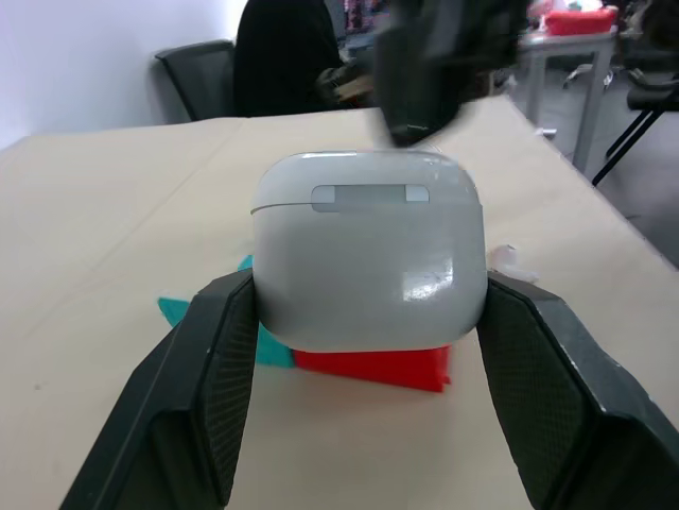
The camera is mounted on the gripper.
Width of the white case please. Report lengths in m. Just the number.
Answer:
0.050
